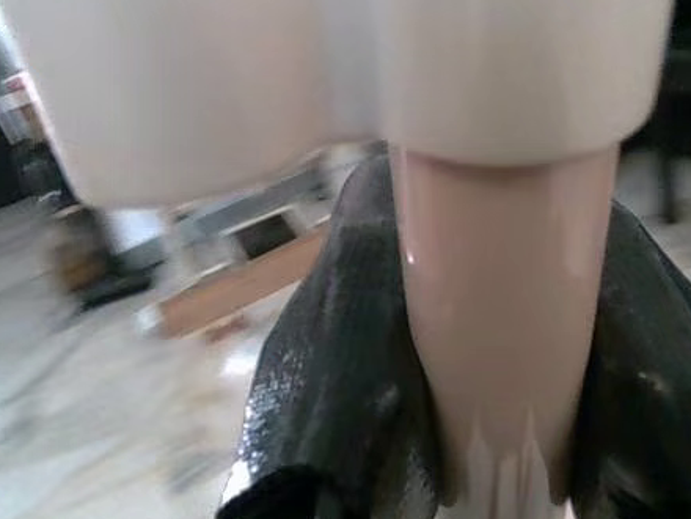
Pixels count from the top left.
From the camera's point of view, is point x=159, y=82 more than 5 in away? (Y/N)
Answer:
N
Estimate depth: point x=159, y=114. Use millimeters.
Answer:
About 65 mm from the camera.
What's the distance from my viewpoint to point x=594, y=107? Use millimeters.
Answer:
62 mm.
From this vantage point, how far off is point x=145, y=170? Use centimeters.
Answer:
Depth: 7.0 cm.
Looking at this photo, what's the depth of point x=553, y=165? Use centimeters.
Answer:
6.2 cm from the camera.
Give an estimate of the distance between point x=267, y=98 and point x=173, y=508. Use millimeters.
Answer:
Best guess: 1137 mm.
